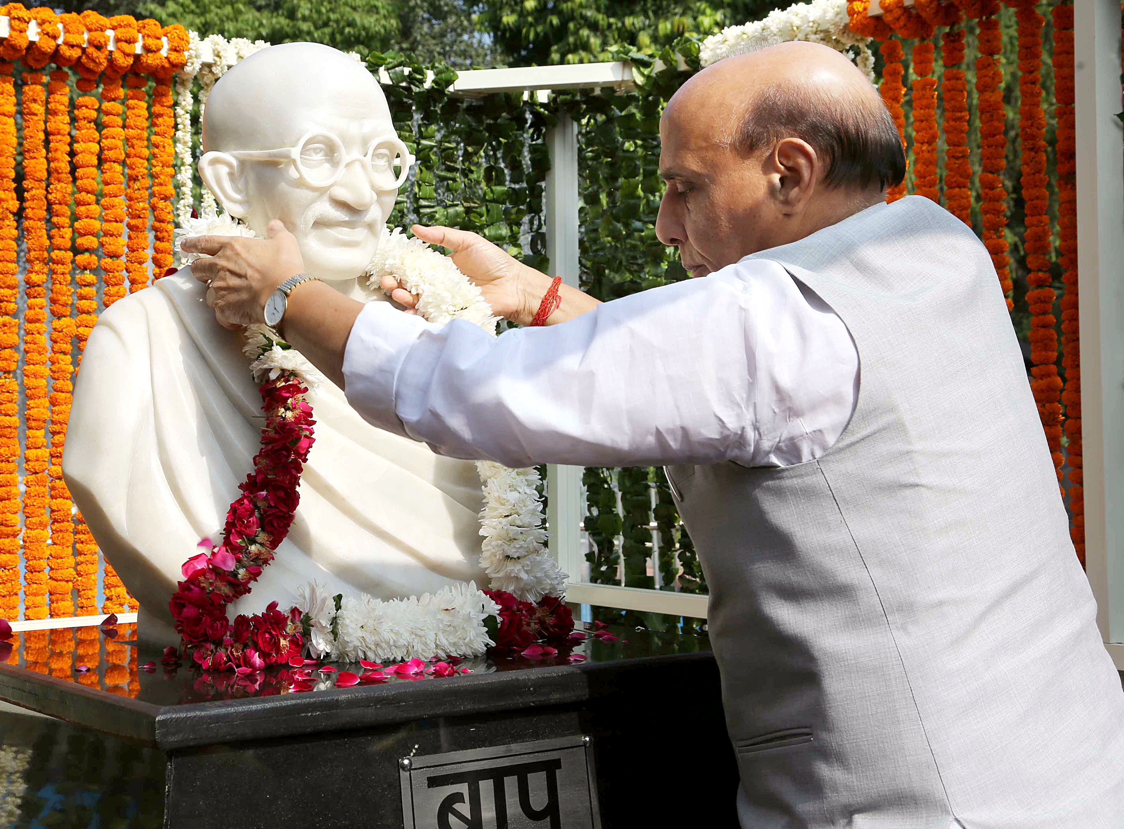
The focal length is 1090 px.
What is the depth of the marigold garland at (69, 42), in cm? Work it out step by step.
Edge pixels: (74, 12), (66, 66)
True size ~ 22.5 cm
Apparent size = sqrt((74 - 66)**2 + (66 - 12)**2) = 55 px
Depth = focal length * true size / apparent size = 1090 * 22.5 / 55 = 445.9 cm
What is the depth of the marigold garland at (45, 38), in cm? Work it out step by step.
Edge pixels: (47, 7), (37, 69)
True size ~ 25.7 cm
Apparent size = sqrt((47 - 37)**2 + (69 - 7)**2) = 63 px
Depth = focal length * true size / apparent size = 1090 * 25.7 / 63 = 444.7 cm
